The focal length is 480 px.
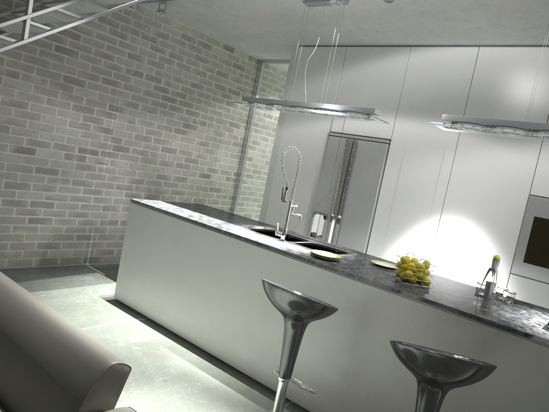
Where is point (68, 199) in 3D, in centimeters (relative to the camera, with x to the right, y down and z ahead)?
(-222, -7, 512)

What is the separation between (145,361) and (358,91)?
3.46 m

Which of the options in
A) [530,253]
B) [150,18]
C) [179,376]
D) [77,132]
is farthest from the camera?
[150,18]

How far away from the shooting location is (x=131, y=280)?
4357 mm

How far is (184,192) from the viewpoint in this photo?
6.35 metres

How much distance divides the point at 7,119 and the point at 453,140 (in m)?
4.23

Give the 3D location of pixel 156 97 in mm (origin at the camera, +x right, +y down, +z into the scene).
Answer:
(-1420, -1298, 5712)

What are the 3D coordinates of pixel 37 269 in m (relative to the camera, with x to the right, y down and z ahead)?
(-2.48, 0.66, 4.97)

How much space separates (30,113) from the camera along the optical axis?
4.64 metres

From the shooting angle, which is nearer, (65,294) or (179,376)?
(179,376)

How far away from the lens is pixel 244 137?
7.02 m

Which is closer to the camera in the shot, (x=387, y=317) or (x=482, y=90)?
(x=387, y=317)

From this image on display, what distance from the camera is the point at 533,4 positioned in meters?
3.33

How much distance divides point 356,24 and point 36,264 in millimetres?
4058

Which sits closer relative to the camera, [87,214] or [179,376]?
[179,376]

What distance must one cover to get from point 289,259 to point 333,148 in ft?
7.57

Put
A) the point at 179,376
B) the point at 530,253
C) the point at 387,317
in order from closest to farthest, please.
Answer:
the point at 387,317 → the point at 179,376 → the point at 530,253

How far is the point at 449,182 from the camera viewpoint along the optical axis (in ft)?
14.8

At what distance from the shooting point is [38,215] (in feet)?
16.1

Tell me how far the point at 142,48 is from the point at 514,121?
160 inches

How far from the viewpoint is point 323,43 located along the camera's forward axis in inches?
213

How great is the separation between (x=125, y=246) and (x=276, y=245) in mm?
1718

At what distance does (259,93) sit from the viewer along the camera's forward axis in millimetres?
6899
